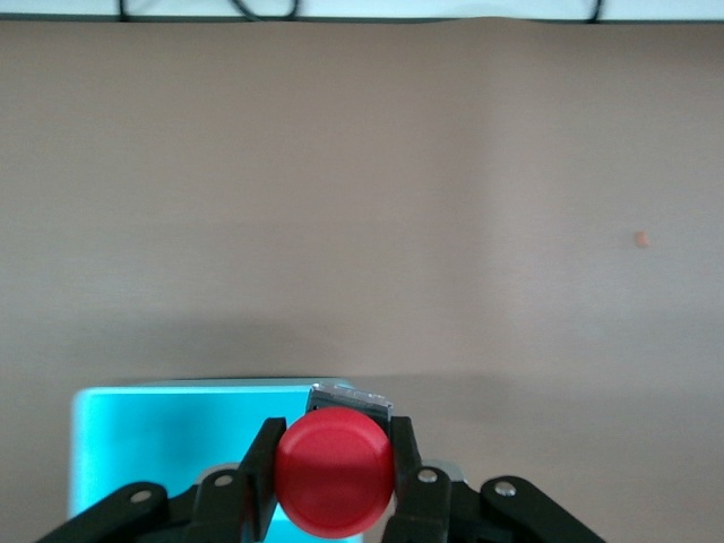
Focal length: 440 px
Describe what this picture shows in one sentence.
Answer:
A black gripper holds a round red object in front of a bright blue, box-like object on a plain grey-beige surface, with dark cables along the top edge.
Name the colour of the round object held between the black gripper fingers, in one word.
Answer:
Red
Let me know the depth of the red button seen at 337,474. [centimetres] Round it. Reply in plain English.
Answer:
It's 13 cm away.
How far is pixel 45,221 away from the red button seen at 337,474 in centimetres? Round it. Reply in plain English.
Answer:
~29 cm
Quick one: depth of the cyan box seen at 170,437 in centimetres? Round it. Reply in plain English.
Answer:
Looks like 29 cm.
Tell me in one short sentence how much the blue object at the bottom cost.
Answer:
The photo doesn't show what the blue object cost, so I can't tell.
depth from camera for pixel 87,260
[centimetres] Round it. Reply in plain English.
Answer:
30 cm from the camera.
